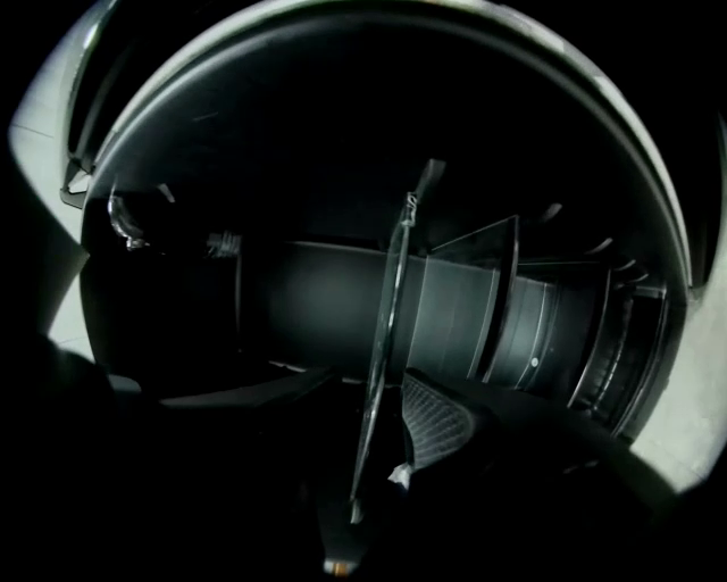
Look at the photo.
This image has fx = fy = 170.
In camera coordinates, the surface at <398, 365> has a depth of 33.4 centimeters.
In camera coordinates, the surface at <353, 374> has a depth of 34.3 centimeters.
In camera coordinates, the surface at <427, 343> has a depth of 32.7 centimeters.
